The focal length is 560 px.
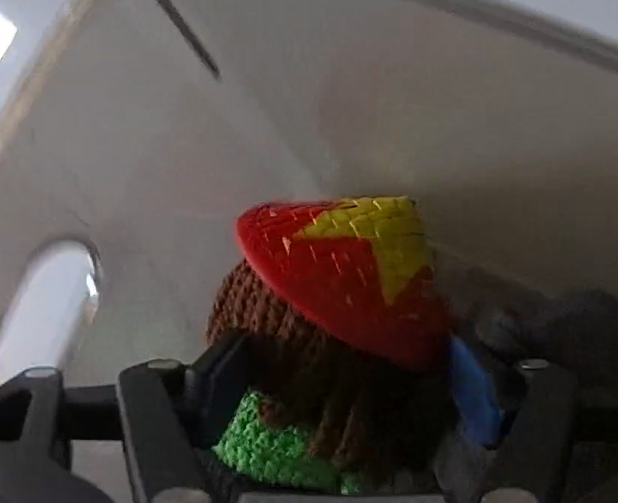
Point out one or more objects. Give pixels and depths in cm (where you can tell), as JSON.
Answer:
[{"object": "dark grey plush", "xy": [581, 332]}, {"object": "crochet doll", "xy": [319, 377], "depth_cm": 12.9}, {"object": "clear storage bin", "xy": [417, 1]}]

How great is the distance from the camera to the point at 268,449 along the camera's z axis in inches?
5.17

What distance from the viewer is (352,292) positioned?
4.84 inches

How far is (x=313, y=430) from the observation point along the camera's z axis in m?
0.130

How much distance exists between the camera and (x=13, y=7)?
35.3cm

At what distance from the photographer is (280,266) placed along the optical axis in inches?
4.91
